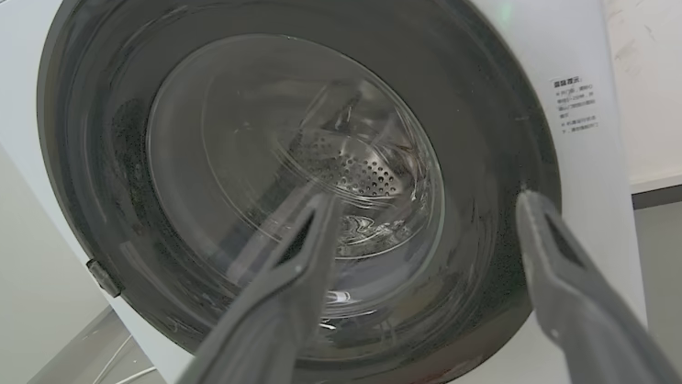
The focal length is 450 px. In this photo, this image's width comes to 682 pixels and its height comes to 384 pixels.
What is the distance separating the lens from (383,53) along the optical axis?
0.360m

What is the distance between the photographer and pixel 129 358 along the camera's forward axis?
4.477 ft

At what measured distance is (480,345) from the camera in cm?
45.1

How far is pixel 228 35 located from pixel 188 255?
0.266 meters

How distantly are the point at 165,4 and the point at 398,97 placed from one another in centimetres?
20.6

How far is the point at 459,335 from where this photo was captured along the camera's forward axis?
1.492 ft

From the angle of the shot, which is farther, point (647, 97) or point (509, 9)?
point (647, 97)

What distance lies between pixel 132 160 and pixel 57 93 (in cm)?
8.8

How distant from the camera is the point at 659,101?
883 mm

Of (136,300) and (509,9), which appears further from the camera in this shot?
(136,300)

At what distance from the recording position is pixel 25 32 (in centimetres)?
47.9

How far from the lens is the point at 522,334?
0.487 m

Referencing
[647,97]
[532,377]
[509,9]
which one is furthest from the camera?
[647,97]

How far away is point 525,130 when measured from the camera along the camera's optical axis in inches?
13.26

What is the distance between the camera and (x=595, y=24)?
12.58 inches

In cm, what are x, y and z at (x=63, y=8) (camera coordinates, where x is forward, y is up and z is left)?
(42.4, 15.8, 23.6)

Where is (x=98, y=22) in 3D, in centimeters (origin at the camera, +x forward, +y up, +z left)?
(41.8, 14.5, 20.4)

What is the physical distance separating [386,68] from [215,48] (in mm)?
163

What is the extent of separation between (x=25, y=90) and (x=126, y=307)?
284 mm

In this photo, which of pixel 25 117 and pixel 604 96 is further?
pixel 25 117

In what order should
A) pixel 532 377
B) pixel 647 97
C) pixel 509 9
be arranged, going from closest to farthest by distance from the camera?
pixel 509 9 → pixel 532 377 → pixel 647 97

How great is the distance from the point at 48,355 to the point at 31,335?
0.248 ft

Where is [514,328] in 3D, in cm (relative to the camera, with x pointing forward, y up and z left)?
(42.7, -13.4, -16.9)
